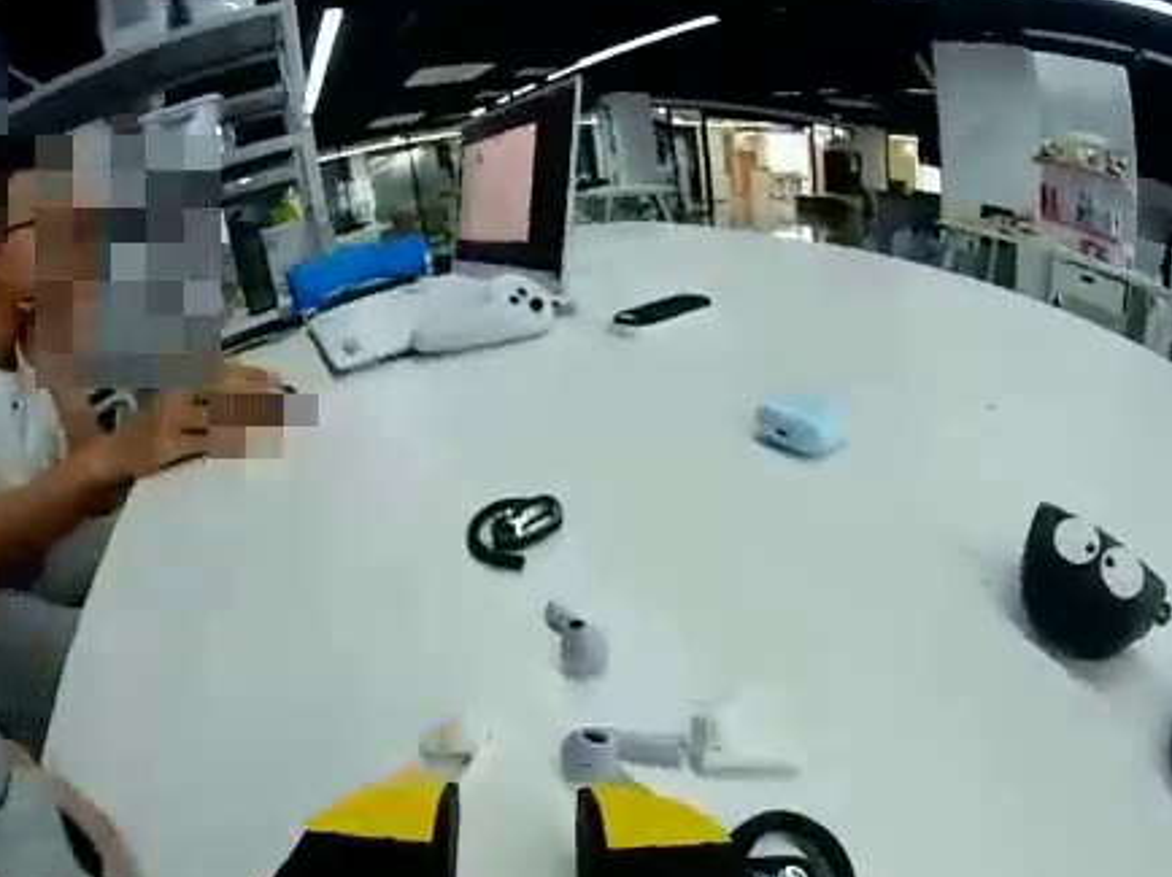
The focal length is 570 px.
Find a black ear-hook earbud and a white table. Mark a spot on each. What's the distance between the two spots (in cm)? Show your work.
Black ear-hook earbud: at (514, 527), depth ≈ 24.3 cm
White table: at (954, 511), depth ≈ 21.7 cm
Gap in the image plane ≈ 21.0 cm
Depth gap = 24.3 − 21.7 = 2.6 cm
Distance = √(gap in the image plane² + depth gap²) = √(21.0² + 2.6²) = 21.2 cm
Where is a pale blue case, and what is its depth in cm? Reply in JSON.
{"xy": [797, 427], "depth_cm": 27.1}
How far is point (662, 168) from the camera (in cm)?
490.6
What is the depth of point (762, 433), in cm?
29.1
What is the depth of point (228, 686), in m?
0.19
